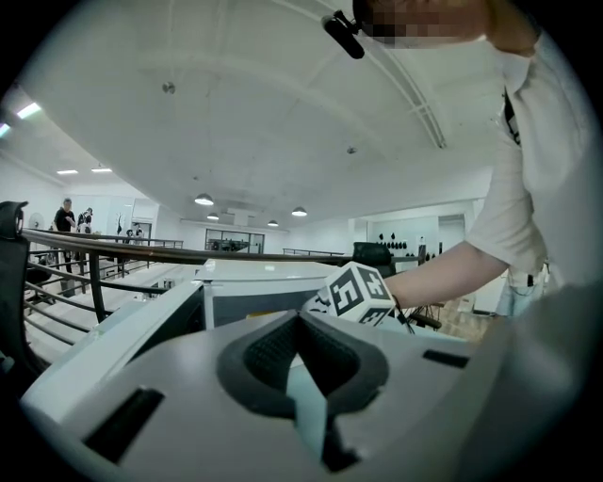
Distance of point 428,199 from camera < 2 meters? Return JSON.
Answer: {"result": false}
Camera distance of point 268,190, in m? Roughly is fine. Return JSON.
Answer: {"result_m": 5.4}
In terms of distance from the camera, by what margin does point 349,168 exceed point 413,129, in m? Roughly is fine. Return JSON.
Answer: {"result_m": 1.9}
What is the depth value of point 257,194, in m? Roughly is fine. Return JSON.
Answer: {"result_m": 5.6}
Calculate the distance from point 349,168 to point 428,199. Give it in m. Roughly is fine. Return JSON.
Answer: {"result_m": 2.4}
